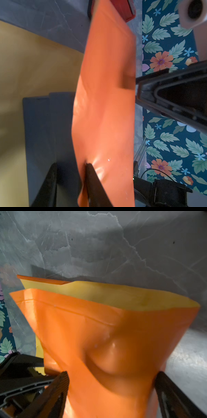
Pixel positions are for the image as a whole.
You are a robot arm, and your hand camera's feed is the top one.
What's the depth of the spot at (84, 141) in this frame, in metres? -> The camera is 0.081 metres from the spot at (84, 141).
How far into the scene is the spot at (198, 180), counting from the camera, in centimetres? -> Approximately 66.6 centimetres.
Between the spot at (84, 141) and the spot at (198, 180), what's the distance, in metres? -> Around 0.787 metres, point to point.
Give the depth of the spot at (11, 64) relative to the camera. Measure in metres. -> That's 0.094 metres.
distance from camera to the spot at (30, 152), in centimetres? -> That's 10.4 centimetres.
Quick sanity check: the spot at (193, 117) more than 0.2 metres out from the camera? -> no
